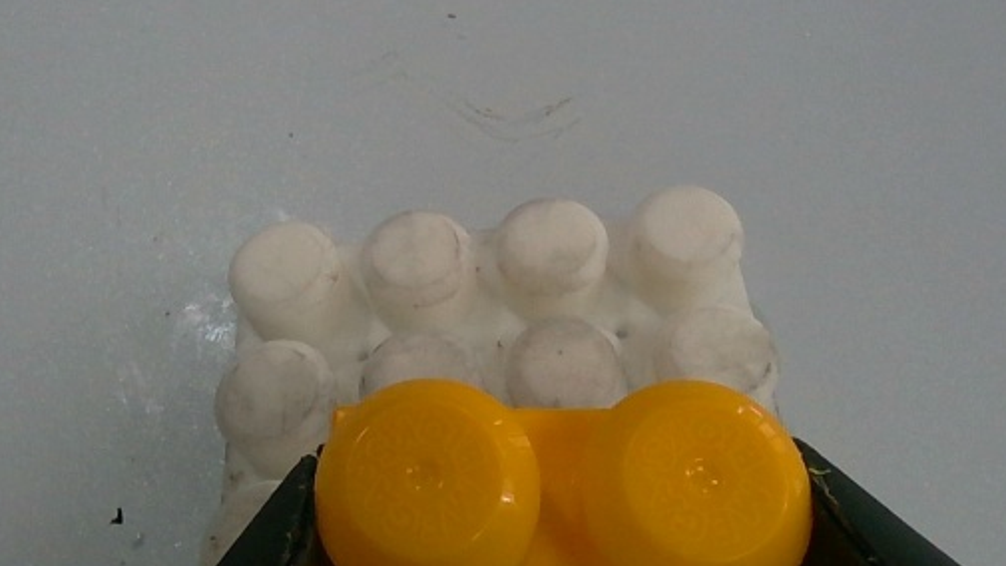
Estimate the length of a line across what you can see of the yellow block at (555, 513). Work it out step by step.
Real size ≈ 5.1 cm
Opposite edges: (317, 513), (809, 513)
Size in the image = 809 − 317 = 492 px
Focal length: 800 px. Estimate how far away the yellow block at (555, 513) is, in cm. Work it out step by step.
Depth = focal length × real size ÷ size in the image = 800 × 5.1 ÷ 492 = 8.3 cm
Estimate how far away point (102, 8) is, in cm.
28.1
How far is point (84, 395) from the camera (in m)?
0.204
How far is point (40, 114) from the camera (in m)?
0.256
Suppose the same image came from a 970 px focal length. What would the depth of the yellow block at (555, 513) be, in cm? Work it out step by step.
Depth = focal length × real size ÷ size in the image = 970 × 5.1 ÷ 492 = 10.1 cm
